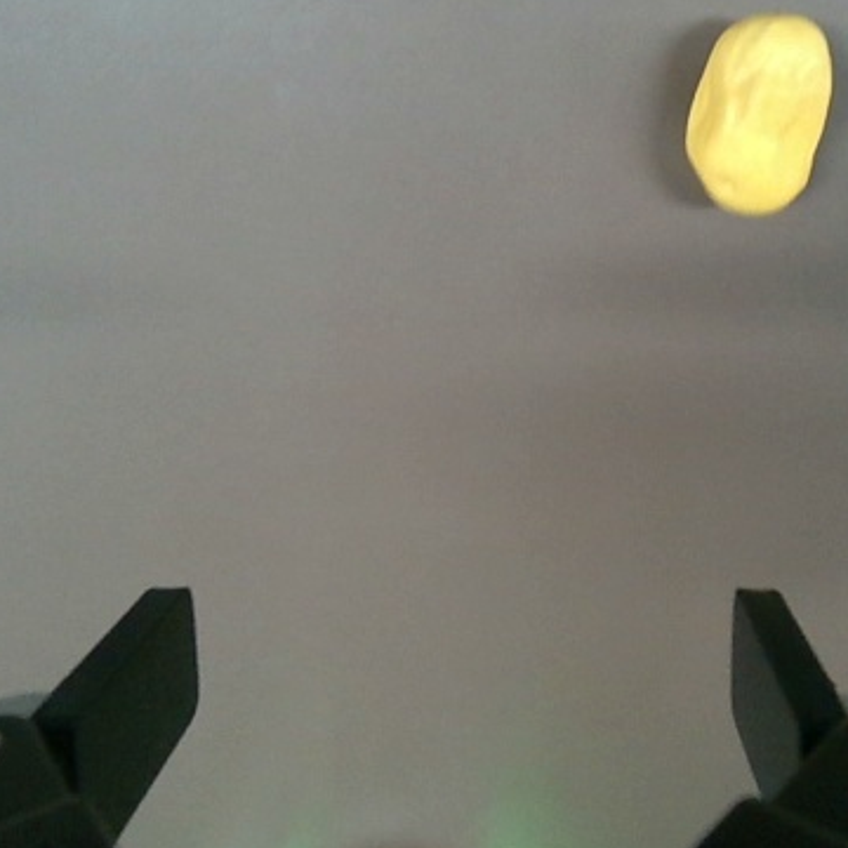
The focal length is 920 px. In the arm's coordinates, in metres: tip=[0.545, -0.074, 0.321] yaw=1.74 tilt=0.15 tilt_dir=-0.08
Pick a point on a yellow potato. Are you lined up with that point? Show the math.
Yellow potato: pixel (759, 111)
Spot straight below the gripper: (525, 279)
Gap right in the image ≈ 0.108 m
Gap up in the image ≈ 0.086 m
Image right, in the arm's axes = (cos(yaw), sin(yaw)) = (cos(1.74), sin(1.74)) = (-0.168, 0.986)
Image up, in the arm's axes = (-sin(yaw), cos(yaw)) = (-0.986, -0.168)
Move = gap right × image right + gap up × image up = 0.108 × (-0.168, 0.986) + 0.086 × (-0.986, -0.168) = (-0.103, 0.092) m
Target = tip + move = (0.545, -0.074) + (-0.103, 0.092) = (0.442, 0.018) m
Length of the move = √((-0.103)² + 0.092²) = 0.138 m
Lined up (within 0.02 m)? 0.138 ≥ 0.02, so no
